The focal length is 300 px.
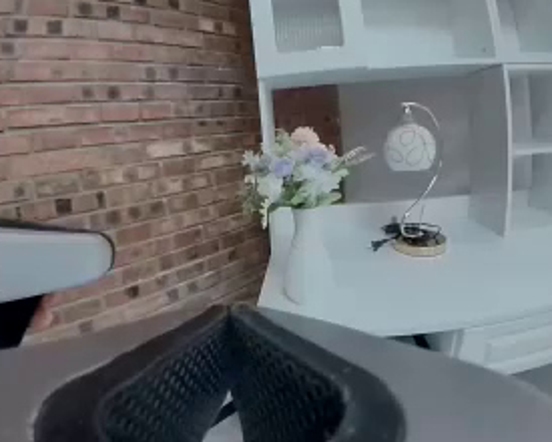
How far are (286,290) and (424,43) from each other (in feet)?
3.129

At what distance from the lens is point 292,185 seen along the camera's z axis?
0.540 m

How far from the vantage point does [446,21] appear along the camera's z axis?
2.915ft

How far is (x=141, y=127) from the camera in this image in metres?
0.797

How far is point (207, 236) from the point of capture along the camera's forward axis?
1.049m

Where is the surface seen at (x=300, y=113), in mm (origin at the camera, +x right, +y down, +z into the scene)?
(118, -481, 1318)

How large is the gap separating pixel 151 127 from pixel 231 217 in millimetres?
448

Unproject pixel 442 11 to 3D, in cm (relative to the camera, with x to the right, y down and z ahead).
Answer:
(63.6, -71.6, 87.9)

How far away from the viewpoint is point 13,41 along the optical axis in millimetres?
480

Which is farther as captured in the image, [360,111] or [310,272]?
[360,111]

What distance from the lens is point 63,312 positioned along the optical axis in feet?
2.367

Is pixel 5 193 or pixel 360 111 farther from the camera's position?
pixel 360 111

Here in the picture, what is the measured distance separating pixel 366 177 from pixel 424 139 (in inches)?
35.01

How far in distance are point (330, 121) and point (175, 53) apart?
91.3cm

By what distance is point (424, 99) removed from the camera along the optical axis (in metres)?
1.333

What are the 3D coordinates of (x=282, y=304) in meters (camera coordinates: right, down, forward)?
(0.014, 0.179, 0.662)

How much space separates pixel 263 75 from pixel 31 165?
0.662 m

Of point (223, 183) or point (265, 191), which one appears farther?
point (223, 183)

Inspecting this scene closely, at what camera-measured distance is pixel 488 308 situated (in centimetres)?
56.2

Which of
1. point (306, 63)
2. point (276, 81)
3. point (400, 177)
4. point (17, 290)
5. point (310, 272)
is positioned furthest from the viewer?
point (400, 177)

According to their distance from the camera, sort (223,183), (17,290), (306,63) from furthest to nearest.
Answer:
(223,183)
(306,63)
(17,290)

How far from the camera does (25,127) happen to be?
562 mm

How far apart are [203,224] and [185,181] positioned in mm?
166
